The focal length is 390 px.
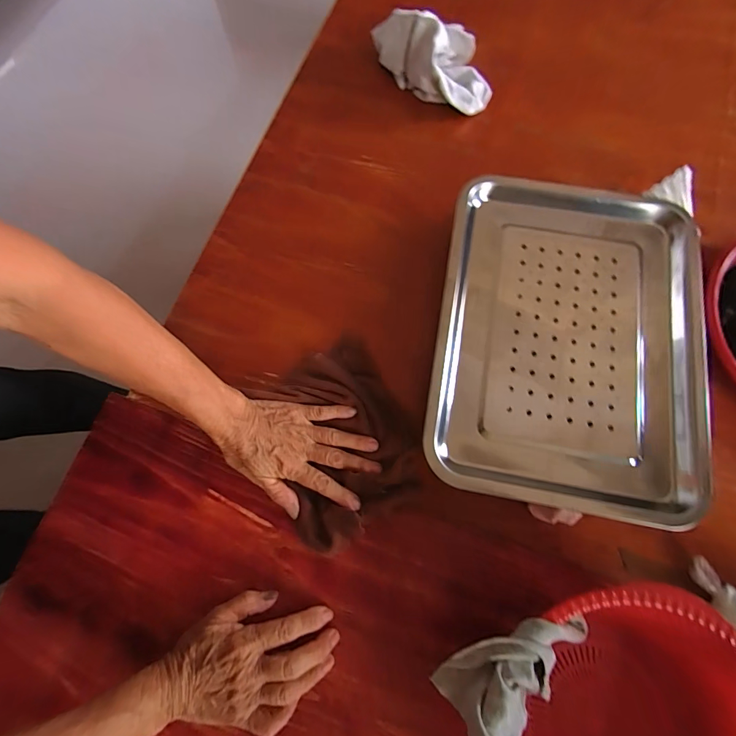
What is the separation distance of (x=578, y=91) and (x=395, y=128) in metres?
0.263

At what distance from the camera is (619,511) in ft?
1.159

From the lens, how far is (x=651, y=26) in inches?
23.27

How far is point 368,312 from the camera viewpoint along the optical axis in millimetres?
456

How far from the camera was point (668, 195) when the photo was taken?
442mm

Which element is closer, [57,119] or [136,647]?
[136,647]

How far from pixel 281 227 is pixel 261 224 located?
2.6cm

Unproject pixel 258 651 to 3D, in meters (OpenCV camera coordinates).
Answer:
(-0.095, 0.245, 0.340)

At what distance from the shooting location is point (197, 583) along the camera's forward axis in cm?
38.6

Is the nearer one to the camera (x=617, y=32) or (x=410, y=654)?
(x=410, y=654)

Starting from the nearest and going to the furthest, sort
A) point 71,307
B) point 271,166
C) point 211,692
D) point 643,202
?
point 71,307 < point 211,692 < point 643,202 < point 271,166

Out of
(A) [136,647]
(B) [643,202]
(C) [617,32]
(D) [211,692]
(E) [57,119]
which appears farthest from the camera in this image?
(E) [57,119]

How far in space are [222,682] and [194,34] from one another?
6.826ft

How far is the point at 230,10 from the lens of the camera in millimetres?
1470

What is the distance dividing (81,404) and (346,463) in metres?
0.432

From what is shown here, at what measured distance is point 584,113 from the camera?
53.7 centimetres

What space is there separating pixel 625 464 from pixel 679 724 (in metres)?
0.209

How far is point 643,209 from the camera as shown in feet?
1.472

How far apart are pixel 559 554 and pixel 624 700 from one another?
0.401ft

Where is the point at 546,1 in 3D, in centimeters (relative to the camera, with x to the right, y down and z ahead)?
(27.6, -56.5, 60.6)

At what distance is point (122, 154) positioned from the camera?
179.0 centimetres

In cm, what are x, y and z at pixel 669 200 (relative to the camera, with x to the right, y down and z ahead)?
(33.9, -18.9, 44.2)

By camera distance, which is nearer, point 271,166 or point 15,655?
point 15,655
